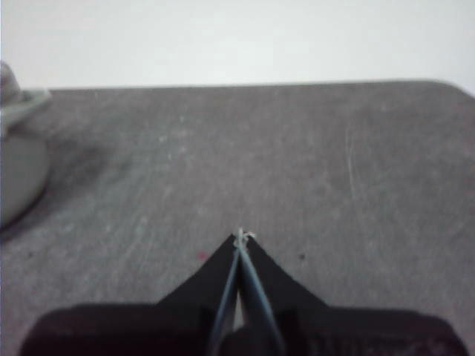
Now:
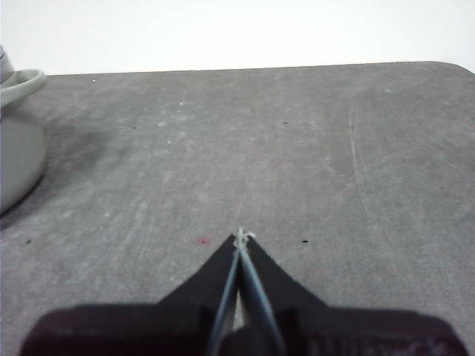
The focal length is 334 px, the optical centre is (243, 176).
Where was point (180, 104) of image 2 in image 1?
[181, 119]
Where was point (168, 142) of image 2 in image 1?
[169, 156]
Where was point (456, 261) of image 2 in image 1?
[449, 277]
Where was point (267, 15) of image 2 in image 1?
[266, 35]
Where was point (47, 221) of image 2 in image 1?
[48, 235]
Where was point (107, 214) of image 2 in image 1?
[108, 228]
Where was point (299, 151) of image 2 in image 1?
[297, 167]
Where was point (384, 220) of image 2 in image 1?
[380, 236]
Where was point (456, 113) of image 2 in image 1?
[450, 131]
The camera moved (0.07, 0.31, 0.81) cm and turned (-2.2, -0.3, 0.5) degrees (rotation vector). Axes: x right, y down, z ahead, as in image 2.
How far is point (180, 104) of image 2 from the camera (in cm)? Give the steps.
Same point in image 1: (181, 119)
Lens distortion: small
Without the rotation = (181, 119) rotated by (2.2, 0.3, -0.5) degrees = (182, 106)
Parallax in x = 182 - 180 = 2 px, too small to triangulate
Estimated depth ≈ 56.6 cm
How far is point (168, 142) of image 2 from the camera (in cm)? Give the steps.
Same point in image 1: (169, 156)
Lens distortion: small
Without the rotation = (169, 156) rotated by (2.2, 0.3, -0.5) degrees = (170, 144)
Parallax in x = 170 - 168 = 2 px, too small to triangulate
Estimated depth ≈ 45.3 cm
